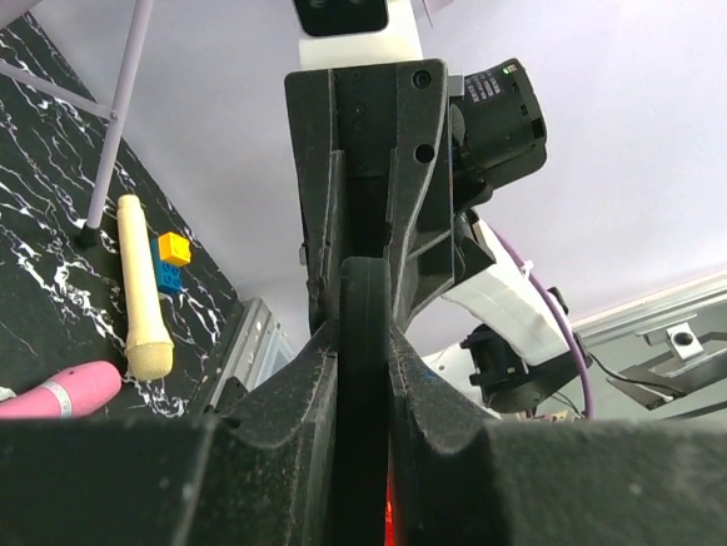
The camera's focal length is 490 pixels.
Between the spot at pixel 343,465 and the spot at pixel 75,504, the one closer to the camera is the spot at pixel 75,504.
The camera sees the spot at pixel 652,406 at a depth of 69.5 centimeters.
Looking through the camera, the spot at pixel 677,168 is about 70.3 centimeters away.
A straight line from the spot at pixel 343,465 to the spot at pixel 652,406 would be 74.5 centimeters long.
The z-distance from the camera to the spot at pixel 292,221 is 77.1 centimeters.
